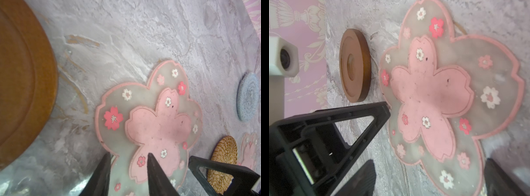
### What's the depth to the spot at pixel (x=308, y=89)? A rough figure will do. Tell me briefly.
I'd estimate 499 millimetres.

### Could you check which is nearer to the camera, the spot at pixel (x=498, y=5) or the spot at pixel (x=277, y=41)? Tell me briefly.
the spot at pixel (x=498, y=5)

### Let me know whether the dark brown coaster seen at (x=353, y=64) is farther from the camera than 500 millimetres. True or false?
False.

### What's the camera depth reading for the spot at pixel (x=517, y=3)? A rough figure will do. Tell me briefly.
63 millimetres from the camera.

